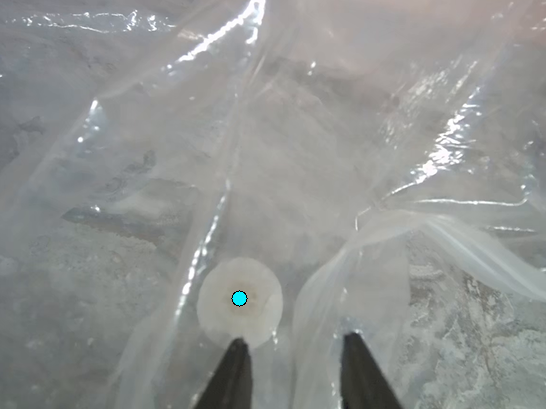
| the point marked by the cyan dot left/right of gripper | left |
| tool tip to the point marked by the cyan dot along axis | 3 inches |
